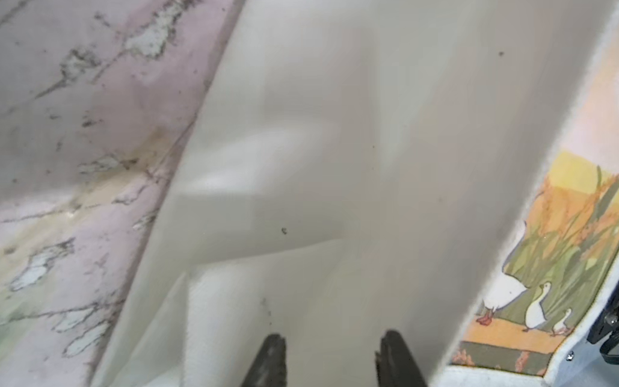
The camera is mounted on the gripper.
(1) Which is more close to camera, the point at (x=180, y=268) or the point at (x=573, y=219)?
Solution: Going with the point at (x=180, y=268).
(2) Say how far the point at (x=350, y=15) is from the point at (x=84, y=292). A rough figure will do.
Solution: Around 114 millimeters, point to point.
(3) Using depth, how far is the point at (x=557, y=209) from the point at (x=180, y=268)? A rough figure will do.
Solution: Around 215 millimeters, point to point.
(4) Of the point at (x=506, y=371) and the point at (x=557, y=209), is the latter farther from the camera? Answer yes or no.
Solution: no
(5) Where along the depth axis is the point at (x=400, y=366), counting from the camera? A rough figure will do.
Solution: Approximately 86 millimeters.
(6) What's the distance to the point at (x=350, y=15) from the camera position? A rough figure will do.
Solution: About 121 millimeters.
